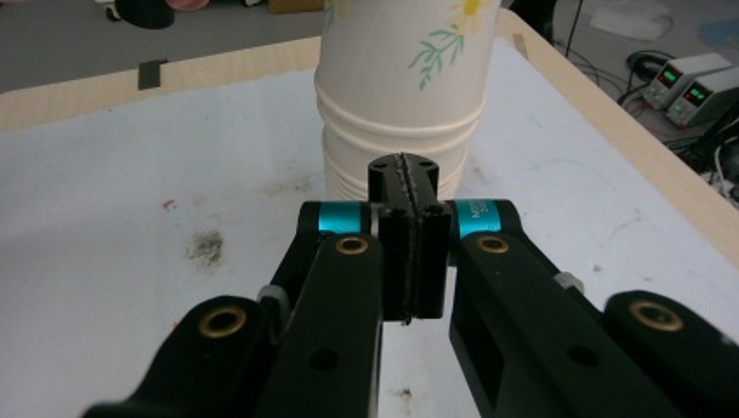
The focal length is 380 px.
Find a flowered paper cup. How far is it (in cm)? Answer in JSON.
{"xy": [401, 74], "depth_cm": 12.6}
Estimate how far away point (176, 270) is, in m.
0.24
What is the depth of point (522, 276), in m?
0.07
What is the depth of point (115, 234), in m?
0.26
